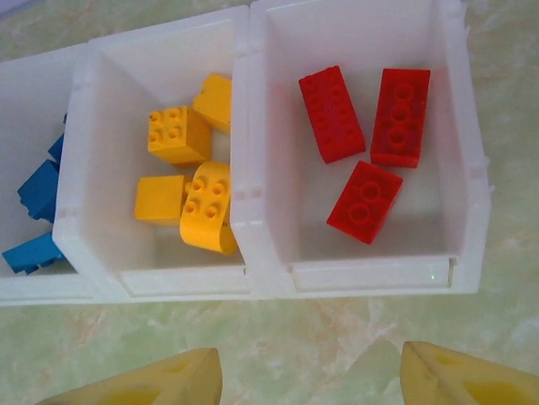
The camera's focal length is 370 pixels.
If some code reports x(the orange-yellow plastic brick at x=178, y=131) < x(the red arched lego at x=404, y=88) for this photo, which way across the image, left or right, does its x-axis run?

right

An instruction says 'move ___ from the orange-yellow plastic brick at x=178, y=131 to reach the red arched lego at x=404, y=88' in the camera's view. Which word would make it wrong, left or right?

left

